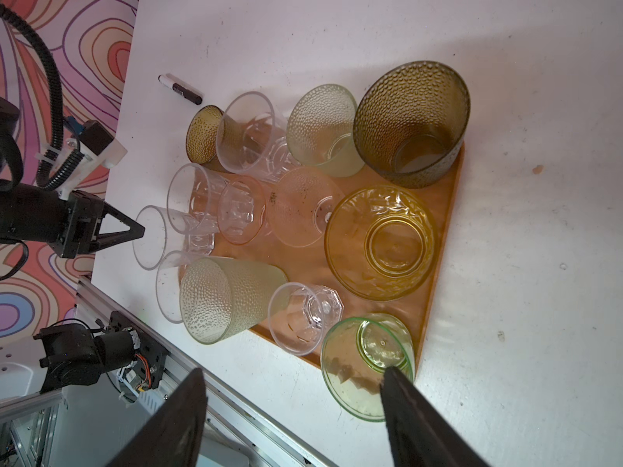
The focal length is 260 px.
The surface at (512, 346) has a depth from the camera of 24 cm.
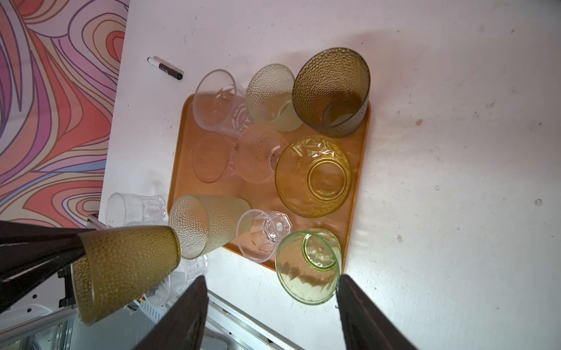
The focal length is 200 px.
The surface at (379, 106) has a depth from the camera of 26 cm.
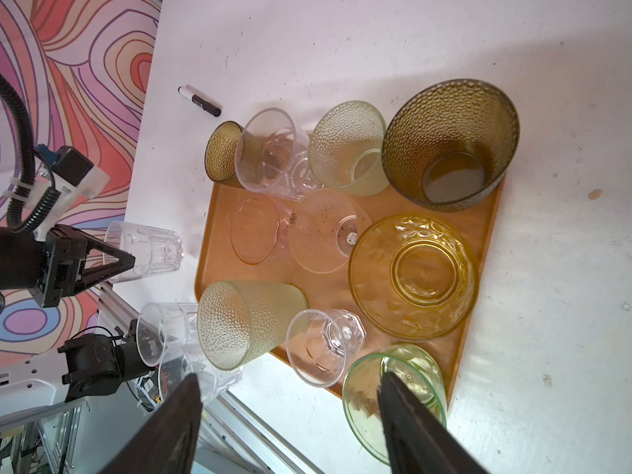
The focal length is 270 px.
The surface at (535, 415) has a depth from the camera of 23 cm.
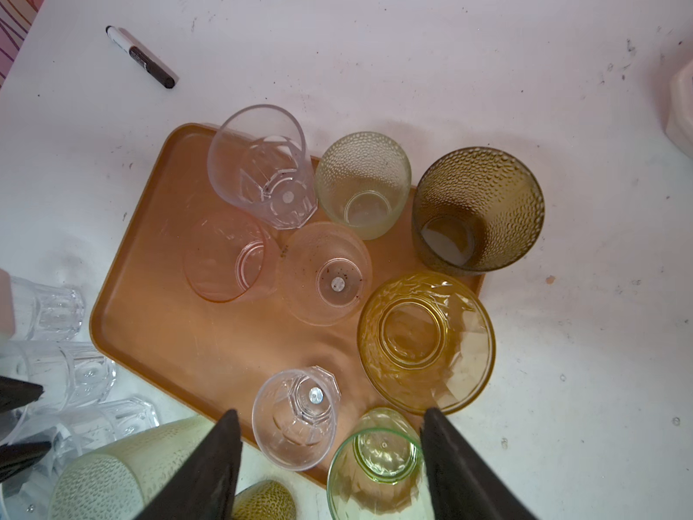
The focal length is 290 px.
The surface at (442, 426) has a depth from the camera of 8 cm.
